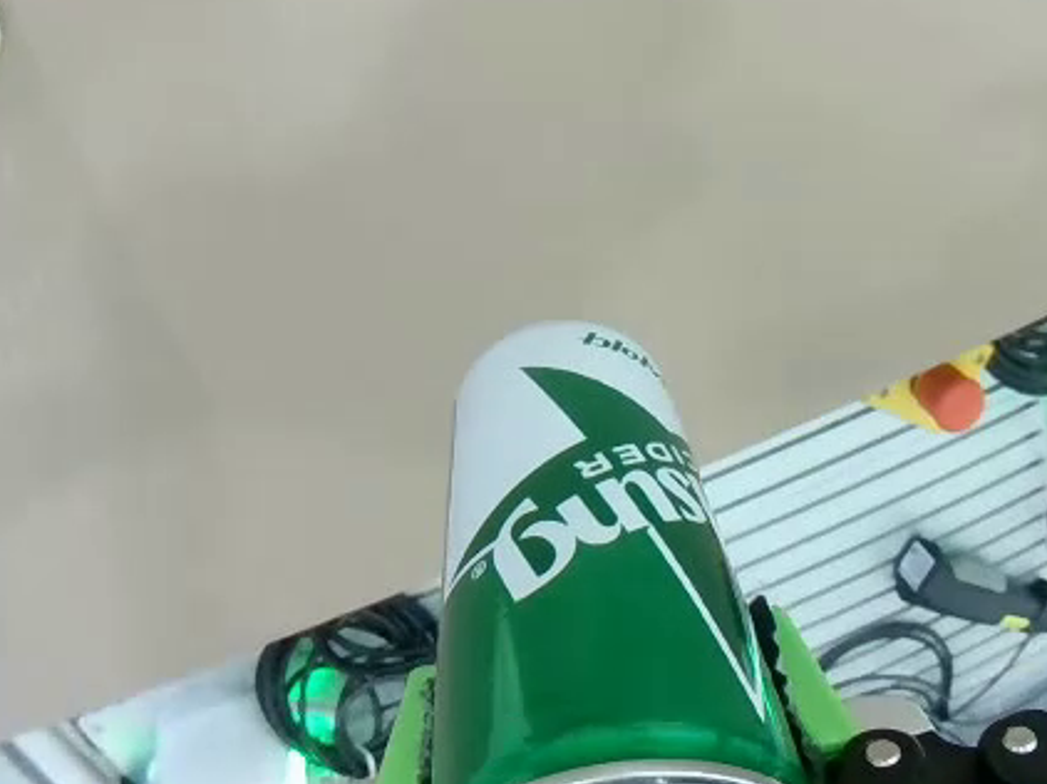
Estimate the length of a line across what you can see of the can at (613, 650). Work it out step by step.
Real size ≈ 4.6 cm
Edges: (437, 650), (760, 650)
Apparent size = 760 − 437 = 323 px
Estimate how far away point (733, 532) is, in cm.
67.4
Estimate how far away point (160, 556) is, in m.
0.449
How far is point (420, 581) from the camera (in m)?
0.479
